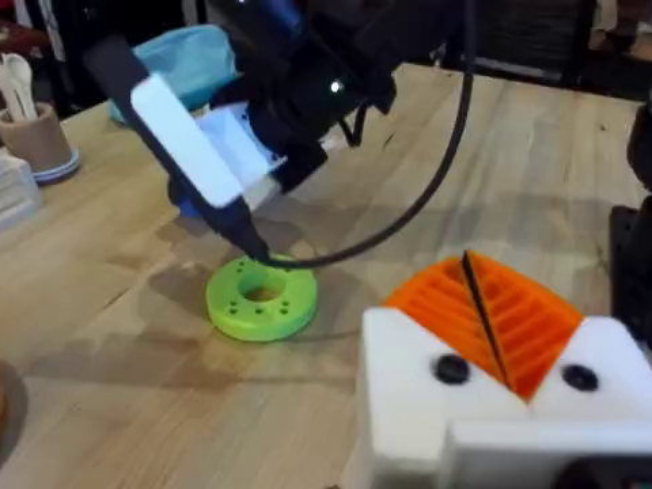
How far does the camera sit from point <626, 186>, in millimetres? 584 millimetres
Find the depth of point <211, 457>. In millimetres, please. 302 millimetres
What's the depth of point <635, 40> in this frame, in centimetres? 155.2 centimetres
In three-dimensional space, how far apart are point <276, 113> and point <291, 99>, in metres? 0.017 metres
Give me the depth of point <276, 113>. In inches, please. 14.7 inches
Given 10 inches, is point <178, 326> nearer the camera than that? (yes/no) no
